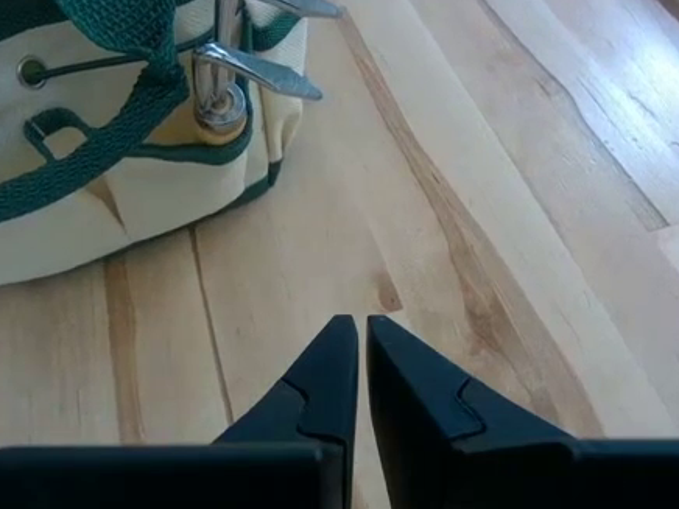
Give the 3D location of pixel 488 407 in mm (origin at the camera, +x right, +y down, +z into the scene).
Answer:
(20, 21, 69)

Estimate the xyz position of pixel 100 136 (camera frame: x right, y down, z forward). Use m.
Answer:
(-0.066, -0.033, 0.138)

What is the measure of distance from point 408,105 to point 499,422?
0.854 feet

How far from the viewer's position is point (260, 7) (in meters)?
0.170

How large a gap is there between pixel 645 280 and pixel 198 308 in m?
0.210

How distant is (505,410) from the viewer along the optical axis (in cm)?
6.8

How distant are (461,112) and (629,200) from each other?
101mm

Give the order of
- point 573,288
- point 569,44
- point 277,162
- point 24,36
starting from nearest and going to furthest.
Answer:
point 24,36 → point 573,288 → point 277,162 → point 569,44

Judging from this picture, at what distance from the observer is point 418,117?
0.295 metres

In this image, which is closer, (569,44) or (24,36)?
(24,36)

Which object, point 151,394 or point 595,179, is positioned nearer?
point 151,394

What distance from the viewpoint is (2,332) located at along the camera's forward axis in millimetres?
223

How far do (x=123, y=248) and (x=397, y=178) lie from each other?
0.143m

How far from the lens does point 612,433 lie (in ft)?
0.683

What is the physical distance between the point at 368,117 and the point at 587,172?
12.3cm

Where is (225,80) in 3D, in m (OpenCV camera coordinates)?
(-0.034, -0.051, 0.147)

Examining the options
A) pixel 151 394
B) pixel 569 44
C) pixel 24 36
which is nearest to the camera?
pixel 24 36

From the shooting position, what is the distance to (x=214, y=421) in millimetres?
206

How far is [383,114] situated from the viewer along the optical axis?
11.65 inches

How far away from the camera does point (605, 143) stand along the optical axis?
11.29 inches

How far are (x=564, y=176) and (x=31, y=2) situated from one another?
0.818ft

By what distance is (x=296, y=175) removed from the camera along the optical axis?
0.272m

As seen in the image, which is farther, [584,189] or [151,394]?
[584,189]
